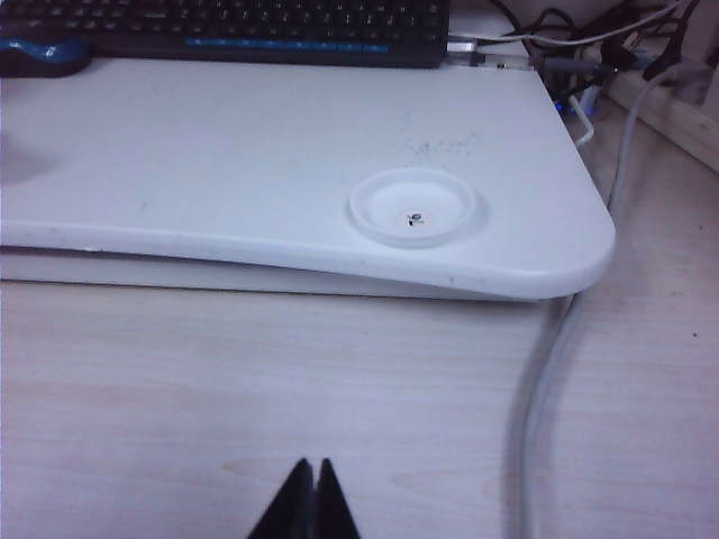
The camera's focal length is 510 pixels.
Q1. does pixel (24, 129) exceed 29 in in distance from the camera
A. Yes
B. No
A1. B

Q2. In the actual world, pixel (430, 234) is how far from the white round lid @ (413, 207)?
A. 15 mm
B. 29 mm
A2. B

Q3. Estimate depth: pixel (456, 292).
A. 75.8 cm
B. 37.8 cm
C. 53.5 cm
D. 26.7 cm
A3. D

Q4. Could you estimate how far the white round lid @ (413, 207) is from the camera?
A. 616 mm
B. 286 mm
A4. B

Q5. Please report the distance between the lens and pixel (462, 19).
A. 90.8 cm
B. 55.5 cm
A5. B

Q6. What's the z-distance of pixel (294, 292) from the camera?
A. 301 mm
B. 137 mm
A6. A

